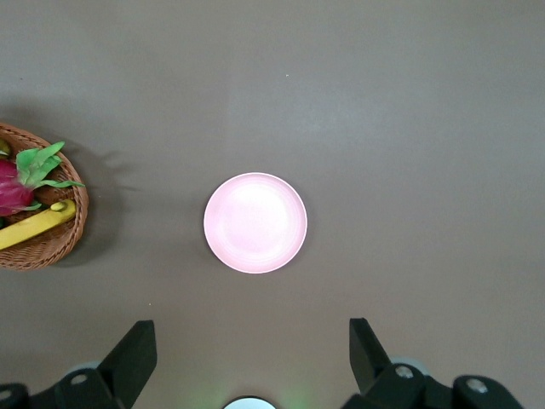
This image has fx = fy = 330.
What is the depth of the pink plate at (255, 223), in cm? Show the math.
Real size ≈ 19.7 cm
Edges: (203, 223), (306, 223)
Size in the image = 306 - 203 = 103 px
Distance = focal length × real size / size in the image = 330 × 19.7 / 103 = 63.1 cm
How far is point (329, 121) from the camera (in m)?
0.632
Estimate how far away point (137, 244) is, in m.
0.652
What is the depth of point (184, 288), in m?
0.668
